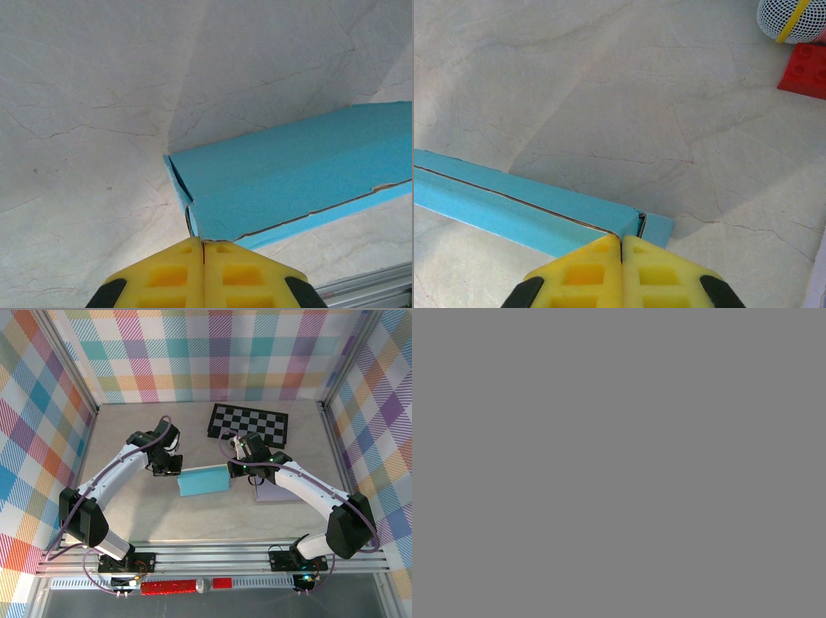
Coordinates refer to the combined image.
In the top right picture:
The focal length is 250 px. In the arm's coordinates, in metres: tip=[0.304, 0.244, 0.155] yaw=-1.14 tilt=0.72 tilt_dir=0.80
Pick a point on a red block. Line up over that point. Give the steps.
Red block: at (806, 67)
Where the gripper would land: (667, 225)
Gap right in the image ≈ 0.114 m
Gap up in the image ≈ 0.118 m
Image right, in the arm's axes = (cos(yaw), sin(yaw)) = (cos(-1.14), sin(-1.14)) = (0.418, -0.909)
Image up, in the arm's axes = (-sin(yaw), cos(yaw)) = (0.909, 0.418)
Move = gap right × image right + gap up × image up = 0.114 × (0.418, -0.909) + 0.118 × (0.909, 0.418) = (0.155, -0.054) m
New position = tip + move = (0.304, 0.244) + (0.155, -0.054) = (0.459, 0.190) m
Length of the move = √(0.155² + (-0.054)²) = 0.164 m
Lined up before the move (within 0.02 m)? 0.164 ≥ 0.02, so no
